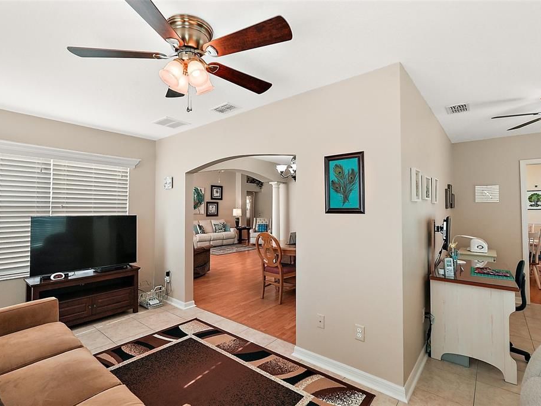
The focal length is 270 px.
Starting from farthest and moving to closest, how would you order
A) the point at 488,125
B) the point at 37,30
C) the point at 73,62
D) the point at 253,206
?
the point at 253,206 → the point at 488,125 → the point at 73,62 → the point at 37,30

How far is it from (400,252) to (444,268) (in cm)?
110

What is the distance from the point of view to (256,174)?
23.7ft

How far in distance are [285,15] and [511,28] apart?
1464mm

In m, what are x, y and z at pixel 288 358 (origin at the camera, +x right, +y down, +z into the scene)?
(0.17, 1.52, 2.70)

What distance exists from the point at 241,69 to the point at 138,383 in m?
2.77

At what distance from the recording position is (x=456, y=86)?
264cm

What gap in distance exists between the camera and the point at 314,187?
267 cm

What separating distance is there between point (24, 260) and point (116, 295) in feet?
3.78

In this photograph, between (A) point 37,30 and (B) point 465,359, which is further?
(B) point 465,359

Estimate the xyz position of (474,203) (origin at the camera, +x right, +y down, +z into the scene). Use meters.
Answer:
(3.51, 0.02, 4.82)

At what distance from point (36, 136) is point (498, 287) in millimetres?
5279

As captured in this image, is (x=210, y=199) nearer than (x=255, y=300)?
No

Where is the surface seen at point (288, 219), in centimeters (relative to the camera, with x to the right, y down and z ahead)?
(61, 55, 925)

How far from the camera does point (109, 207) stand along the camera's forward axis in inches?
160

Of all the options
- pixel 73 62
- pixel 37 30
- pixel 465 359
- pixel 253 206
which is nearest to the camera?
pixel 37 30

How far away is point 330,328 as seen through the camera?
2.55 meters

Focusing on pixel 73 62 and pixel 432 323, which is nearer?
pixel 73 62

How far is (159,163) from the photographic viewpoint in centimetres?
454

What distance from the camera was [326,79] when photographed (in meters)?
2.47

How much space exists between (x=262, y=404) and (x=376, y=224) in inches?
65.1

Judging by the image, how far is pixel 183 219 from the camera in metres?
4.08

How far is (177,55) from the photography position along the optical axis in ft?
5.40
